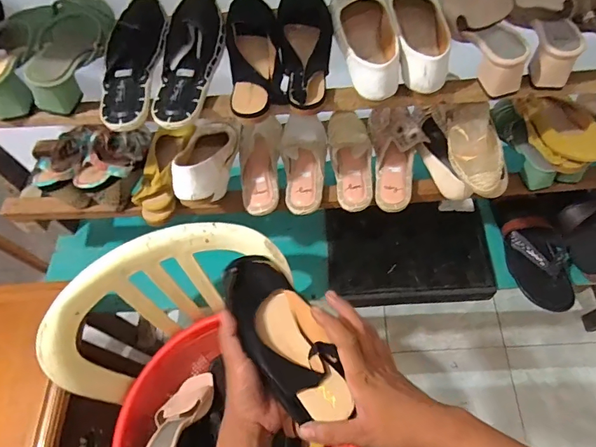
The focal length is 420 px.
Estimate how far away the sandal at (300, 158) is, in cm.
79.6
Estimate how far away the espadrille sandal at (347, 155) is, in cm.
79.8
